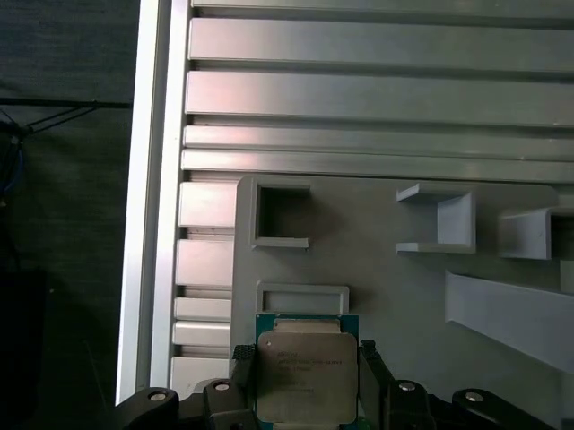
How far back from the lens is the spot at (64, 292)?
It's about 106.2 centimeters away.

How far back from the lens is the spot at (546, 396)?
It's about 22.5 centimeters away.

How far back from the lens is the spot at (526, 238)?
It's about 20.7 centimeters away.

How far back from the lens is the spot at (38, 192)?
It's about 109.1 centimeters away.

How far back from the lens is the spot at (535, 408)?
It's about 22.5 centimeters away.

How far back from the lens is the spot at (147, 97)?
It's about 24.5 centimeters away.

